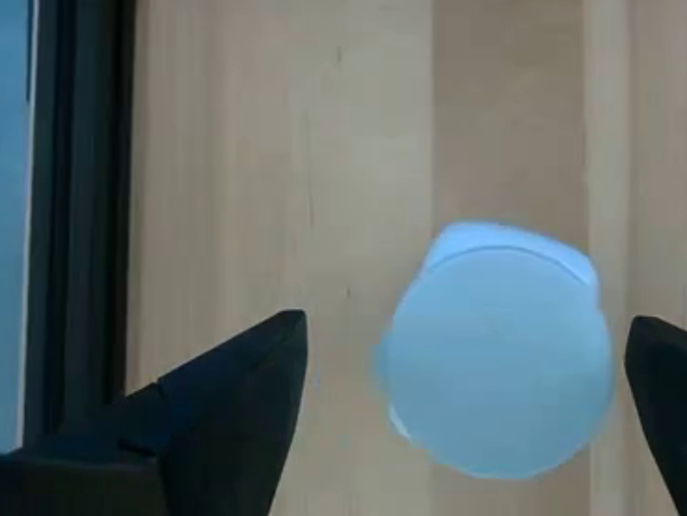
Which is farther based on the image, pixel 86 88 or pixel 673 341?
pixel 86 88

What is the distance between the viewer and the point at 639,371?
96 mm

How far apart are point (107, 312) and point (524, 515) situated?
5.59 inches

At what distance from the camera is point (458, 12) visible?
182 millimetres

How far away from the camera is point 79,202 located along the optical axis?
19.2cm

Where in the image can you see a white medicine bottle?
(498,351)

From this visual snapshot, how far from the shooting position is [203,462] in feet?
0.23

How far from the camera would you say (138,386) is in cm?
20.0

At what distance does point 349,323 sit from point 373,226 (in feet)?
0.10

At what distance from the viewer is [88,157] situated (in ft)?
0.64

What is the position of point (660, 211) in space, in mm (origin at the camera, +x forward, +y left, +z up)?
(168, -94, 14)

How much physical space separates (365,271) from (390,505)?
71 millimetres

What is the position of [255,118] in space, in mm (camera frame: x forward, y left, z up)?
(194, 27, 44)

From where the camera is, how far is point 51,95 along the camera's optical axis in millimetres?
191

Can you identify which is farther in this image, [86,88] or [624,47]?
[86,88]

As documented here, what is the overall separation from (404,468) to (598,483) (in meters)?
0.06

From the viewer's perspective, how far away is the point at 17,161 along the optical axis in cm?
19.5
